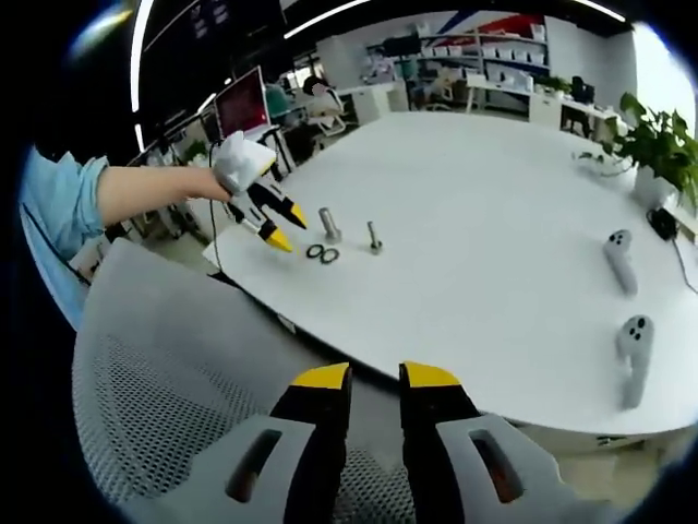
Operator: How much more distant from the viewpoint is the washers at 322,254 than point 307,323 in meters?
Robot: 0.090
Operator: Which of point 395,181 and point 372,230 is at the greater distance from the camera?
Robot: point 395,181
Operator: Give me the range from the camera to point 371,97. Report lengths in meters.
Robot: 2.920
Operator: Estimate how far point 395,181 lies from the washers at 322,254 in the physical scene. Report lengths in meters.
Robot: 0.262
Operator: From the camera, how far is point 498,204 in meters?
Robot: 0.393
